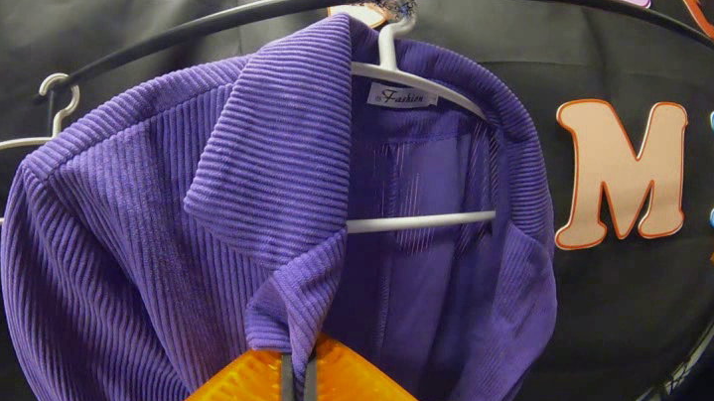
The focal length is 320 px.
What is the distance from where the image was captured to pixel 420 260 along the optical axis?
0.20m

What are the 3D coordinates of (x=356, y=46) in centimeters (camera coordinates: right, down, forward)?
(0.3, -9.7, 15.8)

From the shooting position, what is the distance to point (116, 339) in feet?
0.32

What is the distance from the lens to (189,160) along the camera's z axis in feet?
0.37

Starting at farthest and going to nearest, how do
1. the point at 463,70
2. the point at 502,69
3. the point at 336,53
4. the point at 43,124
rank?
the point at 502,69, the point at 43,124, the point at 463,70, the point at 336,53

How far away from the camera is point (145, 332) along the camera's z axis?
0.10 metres

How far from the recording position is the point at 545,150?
0.49 m

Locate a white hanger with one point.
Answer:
(421,220)

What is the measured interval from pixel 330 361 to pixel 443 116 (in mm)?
175

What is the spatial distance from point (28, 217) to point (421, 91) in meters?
0.22

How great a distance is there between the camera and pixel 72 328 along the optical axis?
8.7 cm

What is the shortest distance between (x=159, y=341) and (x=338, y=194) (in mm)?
108

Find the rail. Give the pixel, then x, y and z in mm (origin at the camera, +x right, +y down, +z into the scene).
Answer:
(219, 17), at (-96, -157, 183)

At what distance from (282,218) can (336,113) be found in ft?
0.16

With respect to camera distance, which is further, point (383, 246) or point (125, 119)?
point (383, 246)

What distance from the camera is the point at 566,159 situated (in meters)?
0.47

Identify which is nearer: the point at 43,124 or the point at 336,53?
the point at 336,53

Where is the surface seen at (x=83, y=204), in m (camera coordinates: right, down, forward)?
(-0.101, 0.003, 0.086)

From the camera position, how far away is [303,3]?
6.96 inches
